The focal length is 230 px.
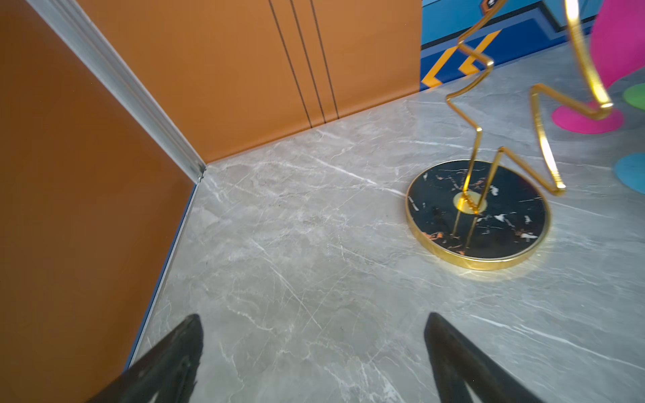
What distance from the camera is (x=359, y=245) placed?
0.33 m

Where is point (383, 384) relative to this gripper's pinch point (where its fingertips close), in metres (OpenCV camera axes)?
(0.070, 0.125, 0.133)

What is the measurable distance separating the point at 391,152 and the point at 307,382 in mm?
356

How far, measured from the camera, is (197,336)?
0.09 meters

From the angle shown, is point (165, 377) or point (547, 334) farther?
point (547, 334)

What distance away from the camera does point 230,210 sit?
1.515 feet

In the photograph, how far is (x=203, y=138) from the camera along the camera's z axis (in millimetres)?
596

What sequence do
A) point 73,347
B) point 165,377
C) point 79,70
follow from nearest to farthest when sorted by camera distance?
point 165,377, point 73,347, point 79,70

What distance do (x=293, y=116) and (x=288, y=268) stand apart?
374mm

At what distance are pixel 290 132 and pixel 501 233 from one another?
0.49m

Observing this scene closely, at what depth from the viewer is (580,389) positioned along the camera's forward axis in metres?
0.19

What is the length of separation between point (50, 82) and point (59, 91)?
0.53 inches

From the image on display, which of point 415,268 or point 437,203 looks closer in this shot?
point 415,268

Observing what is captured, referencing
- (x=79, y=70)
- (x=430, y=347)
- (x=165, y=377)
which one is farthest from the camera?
(x=79, y=70)

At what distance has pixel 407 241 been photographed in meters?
0.31

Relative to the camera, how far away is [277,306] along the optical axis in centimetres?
30.9

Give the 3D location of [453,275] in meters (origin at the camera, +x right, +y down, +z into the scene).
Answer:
(0.164, 0.086, 0.267)

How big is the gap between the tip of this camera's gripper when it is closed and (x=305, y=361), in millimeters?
207

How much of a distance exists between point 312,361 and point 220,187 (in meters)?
0.39

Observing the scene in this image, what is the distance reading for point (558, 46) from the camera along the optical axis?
466 millimetres

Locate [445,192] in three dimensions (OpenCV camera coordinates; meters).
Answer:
(0.182, -0.007, 0.315)

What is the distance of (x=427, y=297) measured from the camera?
0.26 metres

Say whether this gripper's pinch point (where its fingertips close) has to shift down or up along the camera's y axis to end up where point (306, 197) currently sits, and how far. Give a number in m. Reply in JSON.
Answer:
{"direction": "up", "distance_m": 0.052}

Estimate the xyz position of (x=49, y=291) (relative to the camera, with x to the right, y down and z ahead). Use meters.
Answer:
(-0.346, 0.115, 0.295)

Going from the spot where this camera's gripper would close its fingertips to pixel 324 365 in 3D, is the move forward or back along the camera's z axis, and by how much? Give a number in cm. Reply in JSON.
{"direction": "forward", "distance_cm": 15.7}

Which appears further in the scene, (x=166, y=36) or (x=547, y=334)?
(x=166, y=36)

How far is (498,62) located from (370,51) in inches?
12.05
